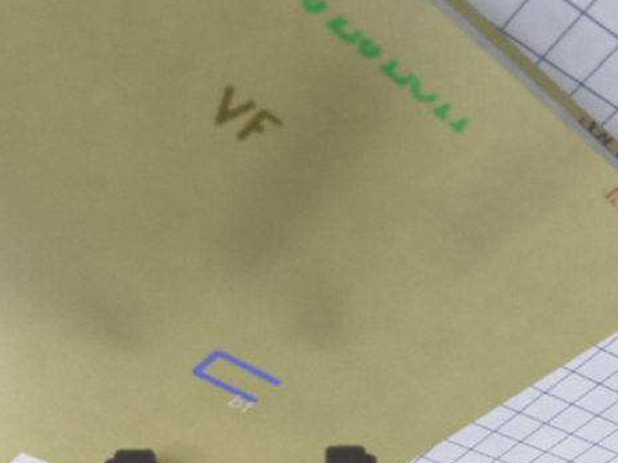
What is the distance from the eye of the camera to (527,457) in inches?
7.51

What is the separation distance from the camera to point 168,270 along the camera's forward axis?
11.9cm

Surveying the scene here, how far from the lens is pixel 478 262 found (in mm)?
120

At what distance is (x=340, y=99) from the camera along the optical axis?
3.94 inches

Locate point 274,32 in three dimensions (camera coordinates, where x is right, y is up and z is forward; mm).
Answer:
(-4, 25, 94)

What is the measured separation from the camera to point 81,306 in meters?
0.123

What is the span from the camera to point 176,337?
129 mm

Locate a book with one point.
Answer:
[219, 228]

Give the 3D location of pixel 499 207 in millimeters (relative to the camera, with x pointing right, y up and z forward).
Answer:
(29, 4, 113)

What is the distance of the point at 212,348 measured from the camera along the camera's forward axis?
131 millimetres

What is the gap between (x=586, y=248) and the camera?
0.390ft
